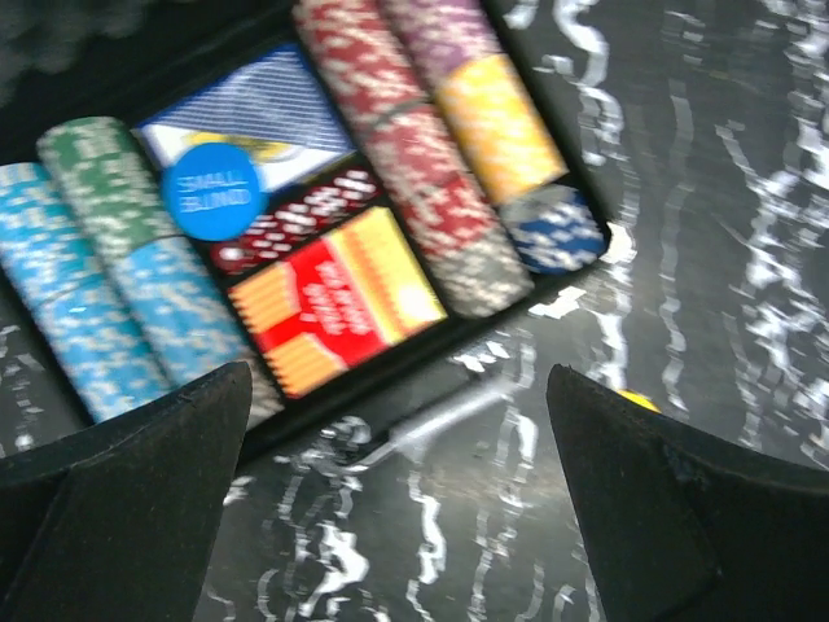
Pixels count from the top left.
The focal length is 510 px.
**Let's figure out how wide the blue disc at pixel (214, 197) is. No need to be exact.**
48 mm

